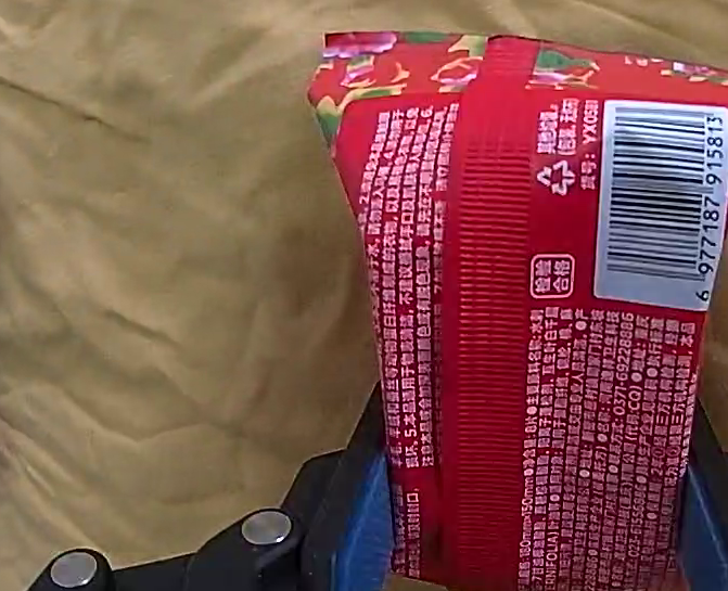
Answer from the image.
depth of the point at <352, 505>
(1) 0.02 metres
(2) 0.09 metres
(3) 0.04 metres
(2) 0.09 metres

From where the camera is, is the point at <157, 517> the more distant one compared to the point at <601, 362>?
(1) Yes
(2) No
(1) Yes

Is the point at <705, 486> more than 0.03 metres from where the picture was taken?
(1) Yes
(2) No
(1) Yes

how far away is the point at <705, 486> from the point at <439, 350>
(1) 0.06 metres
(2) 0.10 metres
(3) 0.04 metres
(3) 0.04 metres

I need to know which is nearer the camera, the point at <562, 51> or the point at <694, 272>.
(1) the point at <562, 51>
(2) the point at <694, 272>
(2) the point at <694, 272>

